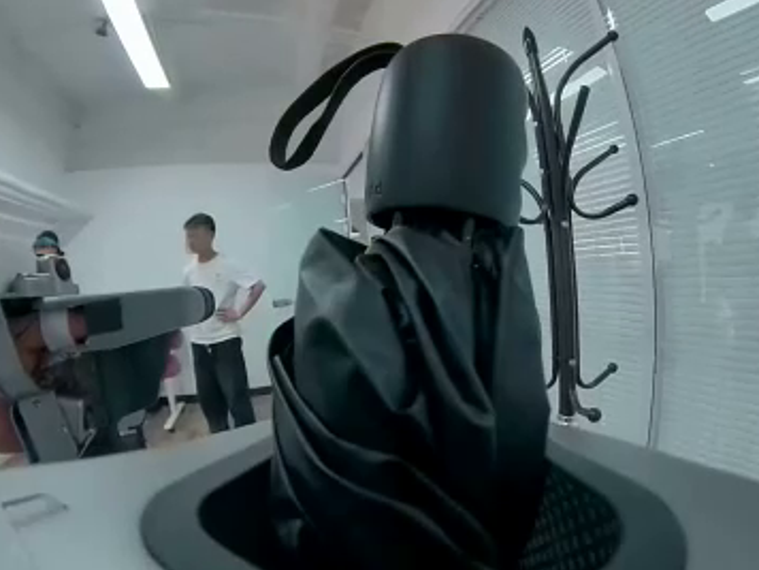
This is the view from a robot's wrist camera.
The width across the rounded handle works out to 49 mm.
